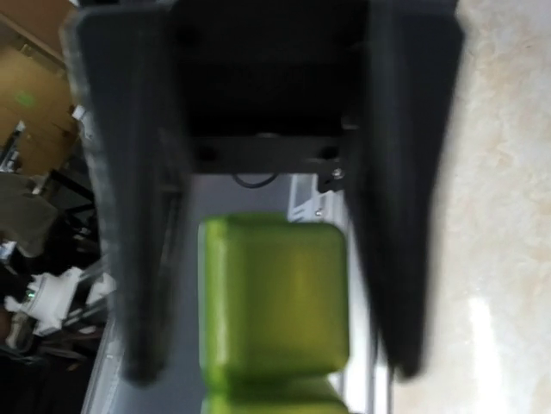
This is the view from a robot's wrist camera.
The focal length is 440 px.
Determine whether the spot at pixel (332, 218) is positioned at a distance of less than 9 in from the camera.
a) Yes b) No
b) No
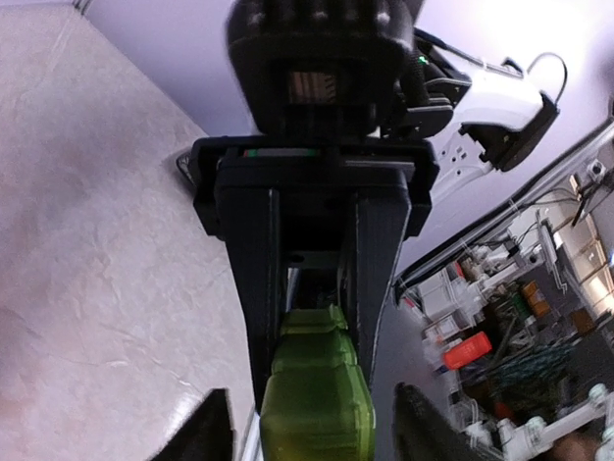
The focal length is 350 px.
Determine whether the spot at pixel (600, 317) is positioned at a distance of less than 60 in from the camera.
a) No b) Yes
a) No
